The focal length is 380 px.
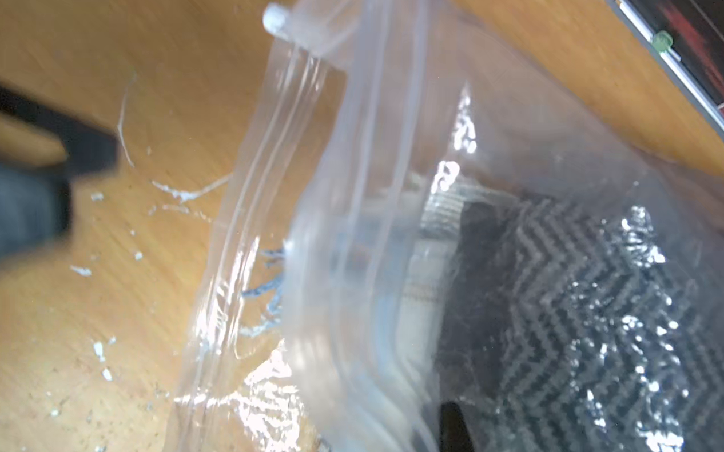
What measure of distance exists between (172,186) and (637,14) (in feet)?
1.685

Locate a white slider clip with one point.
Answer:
(279, 19)

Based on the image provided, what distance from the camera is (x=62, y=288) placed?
10.84 inches

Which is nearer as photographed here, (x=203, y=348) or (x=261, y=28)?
(x=203, y=348)

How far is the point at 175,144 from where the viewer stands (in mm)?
298

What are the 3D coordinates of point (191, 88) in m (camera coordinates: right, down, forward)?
(-0.123, -0.097, 0.306)

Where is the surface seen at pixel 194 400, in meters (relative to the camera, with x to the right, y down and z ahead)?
(-0.105, 0.105, 0.275)

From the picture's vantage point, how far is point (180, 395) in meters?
0.274

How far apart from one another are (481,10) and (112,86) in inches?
12.47

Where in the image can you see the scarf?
(613, 342)

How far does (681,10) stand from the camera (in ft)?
1.207

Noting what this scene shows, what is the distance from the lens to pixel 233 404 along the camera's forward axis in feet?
0.908

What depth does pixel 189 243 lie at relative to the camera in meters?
0.289

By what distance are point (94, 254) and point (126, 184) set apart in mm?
46

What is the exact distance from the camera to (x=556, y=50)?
36.9cm

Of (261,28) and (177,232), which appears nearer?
(177,232)

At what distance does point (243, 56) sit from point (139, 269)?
0.537 ft

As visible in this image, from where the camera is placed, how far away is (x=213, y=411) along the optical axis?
0.902ft
